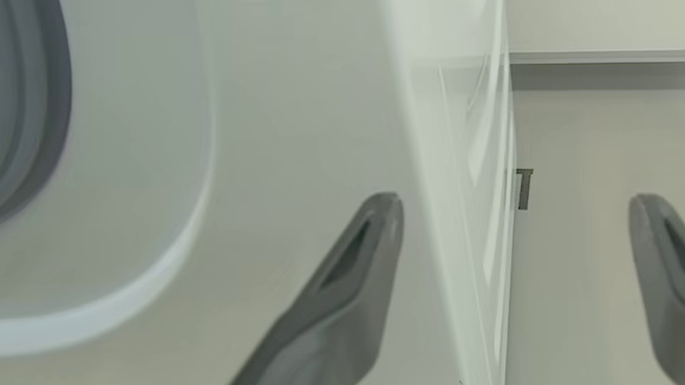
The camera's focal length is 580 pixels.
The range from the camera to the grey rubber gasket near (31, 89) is 244 mm.
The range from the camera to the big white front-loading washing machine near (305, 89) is 195 mm.
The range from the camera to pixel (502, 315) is 453 mm.
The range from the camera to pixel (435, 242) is 232 mm.
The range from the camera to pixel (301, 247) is 249 mm.
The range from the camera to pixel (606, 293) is 528 mm.
